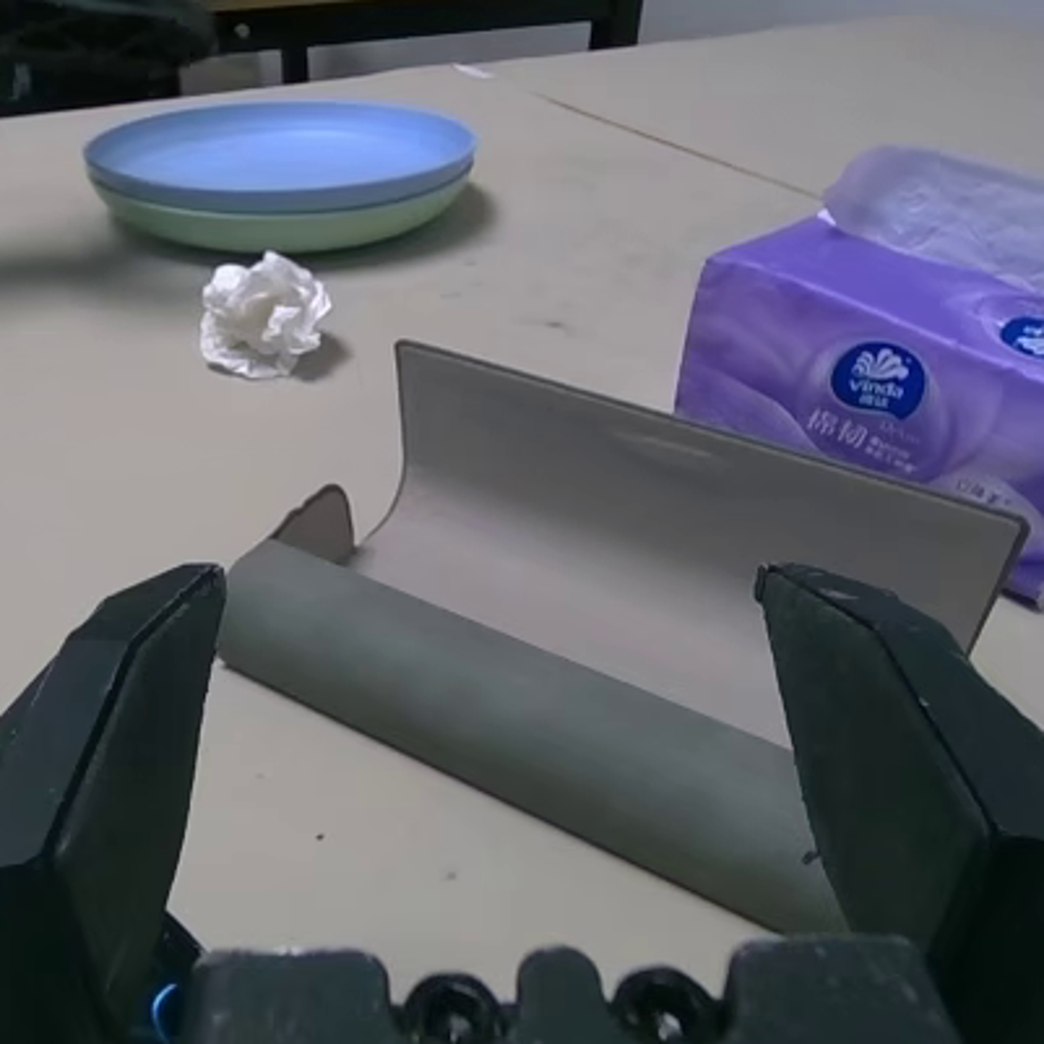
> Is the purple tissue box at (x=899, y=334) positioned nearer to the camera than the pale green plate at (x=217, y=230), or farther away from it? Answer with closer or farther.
closer
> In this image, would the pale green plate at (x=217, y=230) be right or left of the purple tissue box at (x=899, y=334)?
left
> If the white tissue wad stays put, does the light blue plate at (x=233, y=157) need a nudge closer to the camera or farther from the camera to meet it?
closer
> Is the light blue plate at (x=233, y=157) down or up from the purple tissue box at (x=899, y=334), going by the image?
up
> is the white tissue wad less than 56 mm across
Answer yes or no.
yes
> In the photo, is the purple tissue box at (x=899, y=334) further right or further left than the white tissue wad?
right
